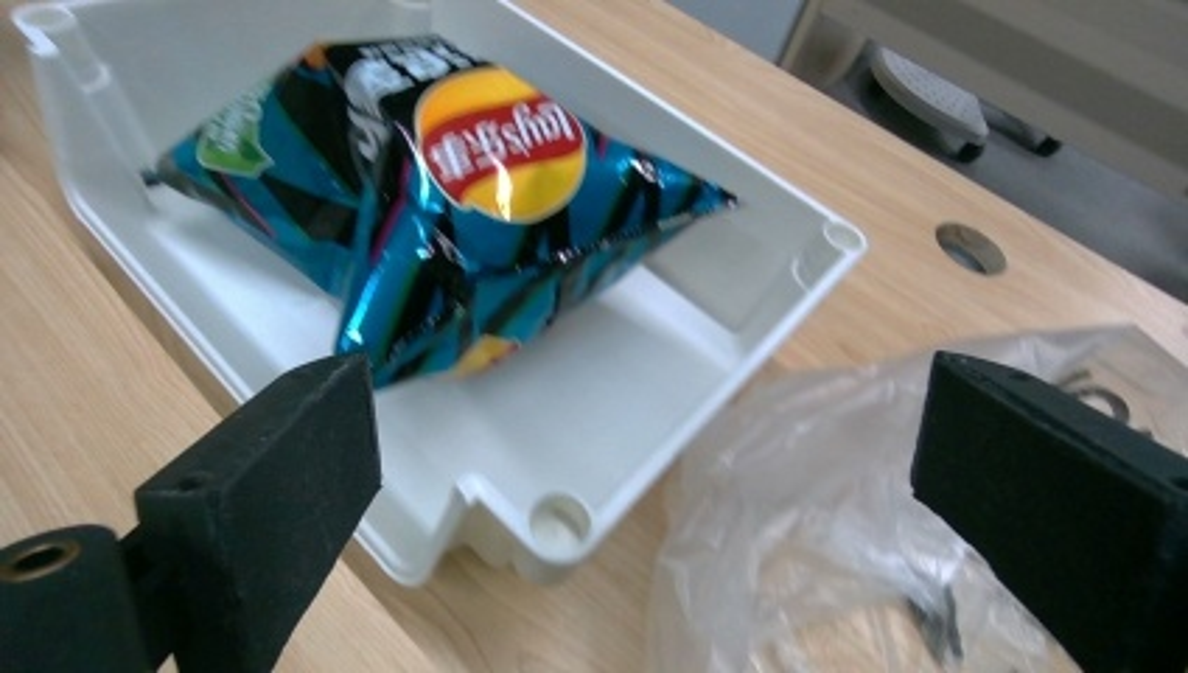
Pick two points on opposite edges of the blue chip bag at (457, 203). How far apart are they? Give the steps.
Real span ≈ 11.9 cm
Opposite edges: (350, 45), (542, 328)
Apparent span = √((542 - 350)² + (328 - 45)²) = 342 px
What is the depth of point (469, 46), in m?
0.339
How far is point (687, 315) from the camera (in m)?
0.312
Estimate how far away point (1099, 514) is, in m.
0.065
